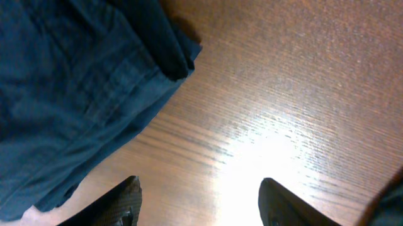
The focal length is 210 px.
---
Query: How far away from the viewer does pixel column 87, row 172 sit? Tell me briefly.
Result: 198 mm, roughly.
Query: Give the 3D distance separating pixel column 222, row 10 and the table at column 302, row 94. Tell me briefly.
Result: Close to 82 mm.
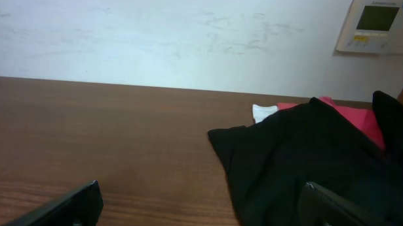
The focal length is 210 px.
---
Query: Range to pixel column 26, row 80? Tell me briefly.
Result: Roughly 618 mm from the viewpoint.
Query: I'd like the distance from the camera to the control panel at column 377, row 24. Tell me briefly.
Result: About 528 mm from the camera.
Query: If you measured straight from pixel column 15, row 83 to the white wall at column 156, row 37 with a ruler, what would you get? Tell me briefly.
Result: About 427 mm.
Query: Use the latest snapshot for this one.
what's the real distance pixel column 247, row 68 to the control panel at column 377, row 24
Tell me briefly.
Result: Straight line: 332 mm.
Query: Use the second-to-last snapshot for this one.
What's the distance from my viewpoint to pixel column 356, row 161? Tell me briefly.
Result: Around 170 mm.
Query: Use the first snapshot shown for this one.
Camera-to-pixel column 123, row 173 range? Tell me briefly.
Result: Approximately 202 mm.
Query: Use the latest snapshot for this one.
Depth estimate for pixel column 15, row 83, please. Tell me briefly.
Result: Somewhere near 595 mm.
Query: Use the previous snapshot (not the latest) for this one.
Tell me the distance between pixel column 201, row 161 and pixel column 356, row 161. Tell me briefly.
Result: About 132 mm.
